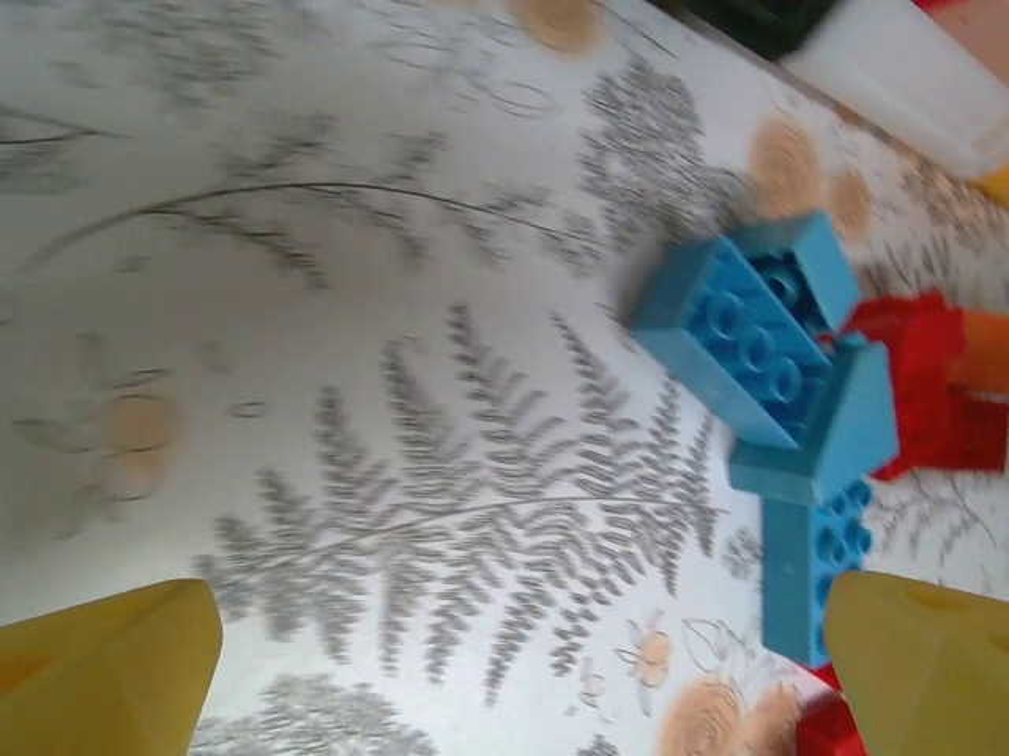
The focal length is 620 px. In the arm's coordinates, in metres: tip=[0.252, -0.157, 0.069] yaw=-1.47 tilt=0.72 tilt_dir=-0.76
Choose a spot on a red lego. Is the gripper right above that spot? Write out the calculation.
Red lego: at (825, 731)
Where the gripper would land: (383, 529)
Offset right in the image: about 0.165 m
Offset up in the image: about -0.098 m
Image right, in the arm's axes = (cos(yaw), sin(yaw)) = (cos(-1.47), sin(-1.47)) = (0.101, -0.995)
Image up, in the arm's axes = (-sin(yaw), cos(yaw)) = (0.995, 0.101)
Move = offset right * image right + offset up * image up = 0.165 * (0.101, -0.995) + (-0.098) * (0.995, 0.101) = (-0.081, -0.174) m
New position = tip + move = (0.252, -0.157) + (-0.081, -0.174) = (0.171, -0.331) m
Length of the move = sqrt((-0.081)^2 + (-0.174)^2) = 0.192 m
Lined up (within 0.02 m)? 0.192 >= 0.02, so no
